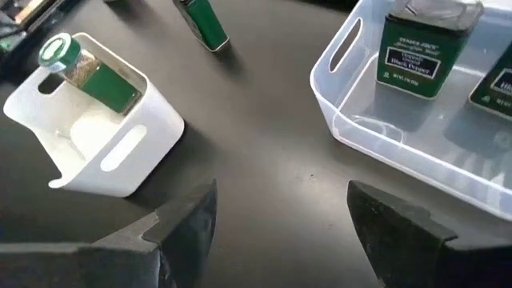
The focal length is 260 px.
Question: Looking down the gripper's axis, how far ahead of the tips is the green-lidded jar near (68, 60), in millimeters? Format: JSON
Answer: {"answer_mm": 192}

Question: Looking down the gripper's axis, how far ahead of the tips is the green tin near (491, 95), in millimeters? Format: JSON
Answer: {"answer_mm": 117}

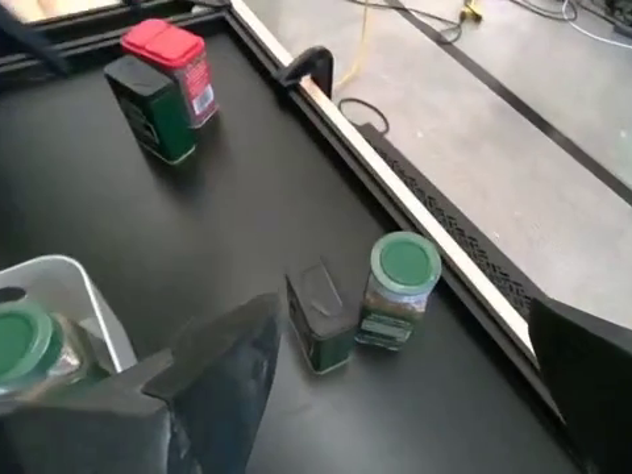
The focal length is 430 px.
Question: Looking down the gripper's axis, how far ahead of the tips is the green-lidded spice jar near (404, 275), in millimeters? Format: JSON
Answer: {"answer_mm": 139}

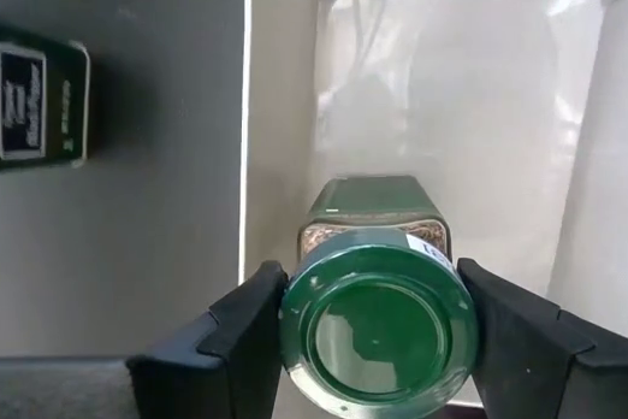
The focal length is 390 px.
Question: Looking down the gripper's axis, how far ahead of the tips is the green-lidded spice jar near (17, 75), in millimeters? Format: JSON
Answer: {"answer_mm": 65}

